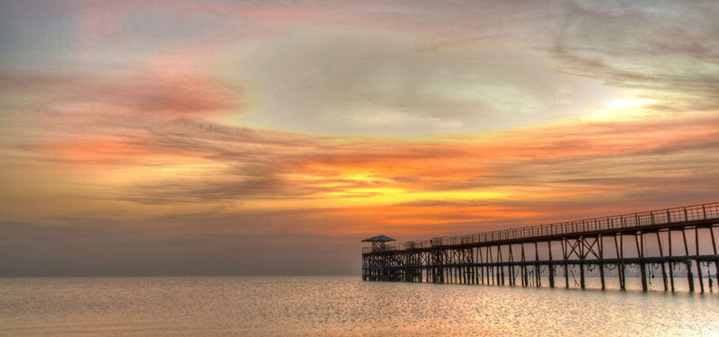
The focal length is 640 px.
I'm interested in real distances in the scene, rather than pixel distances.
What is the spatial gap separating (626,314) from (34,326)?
1476 inches

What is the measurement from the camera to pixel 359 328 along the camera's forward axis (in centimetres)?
3675

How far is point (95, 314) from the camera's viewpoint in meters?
51.0

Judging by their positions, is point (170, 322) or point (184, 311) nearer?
point (170, 322)

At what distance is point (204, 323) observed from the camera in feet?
139

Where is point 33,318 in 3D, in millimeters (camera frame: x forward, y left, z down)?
(47438, 24216, 11156)

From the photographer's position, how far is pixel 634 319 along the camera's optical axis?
36906mm

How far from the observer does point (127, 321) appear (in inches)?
1734

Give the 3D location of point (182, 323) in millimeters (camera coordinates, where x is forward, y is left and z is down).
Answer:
(41844, 11579, 10194)

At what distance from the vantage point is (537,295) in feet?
205

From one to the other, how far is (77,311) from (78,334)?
2033 centimetres

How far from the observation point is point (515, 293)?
67.5 meters

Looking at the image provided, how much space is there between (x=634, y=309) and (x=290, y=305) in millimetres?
29902

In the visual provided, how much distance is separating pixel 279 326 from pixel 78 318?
1750 cm

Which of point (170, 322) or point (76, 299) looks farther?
point (76, 299)

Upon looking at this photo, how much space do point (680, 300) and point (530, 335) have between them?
2201cm

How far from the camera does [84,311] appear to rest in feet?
179

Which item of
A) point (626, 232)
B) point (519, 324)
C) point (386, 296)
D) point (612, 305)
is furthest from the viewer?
point (386, 296)

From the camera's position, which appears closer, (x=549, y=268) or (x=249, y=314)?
(x=249, y=314)

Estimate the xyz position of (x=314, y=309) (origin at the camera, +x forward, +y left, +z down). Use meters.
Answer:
(53.34, 3.79, 11.79)

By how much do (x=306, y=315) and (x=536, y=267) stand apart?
3546 centimetres

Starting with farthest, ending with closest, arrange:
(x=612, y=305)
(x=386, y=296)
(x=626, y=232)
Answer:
(x=386, y=296) > (x=626, y=232) > (x=612, y=305)

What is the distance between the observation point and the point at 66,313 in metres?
52.7
